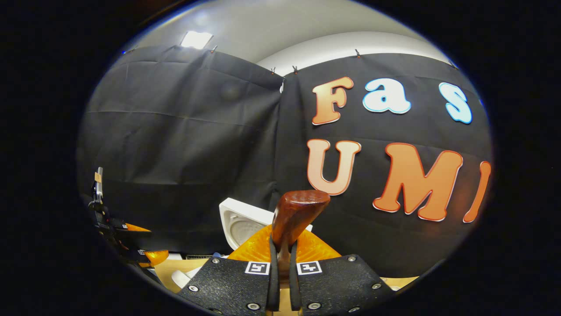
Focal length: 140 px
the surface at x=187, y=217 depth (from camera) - 71.2cm
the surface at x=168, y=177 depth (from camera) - 64.0cm
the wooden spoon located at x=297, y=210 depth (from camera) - 7.4cm
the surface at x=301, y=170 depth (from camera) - 85.0cm
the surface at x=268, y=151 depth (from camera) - 115.7cm
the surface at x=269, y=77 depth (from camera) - 108.0cm
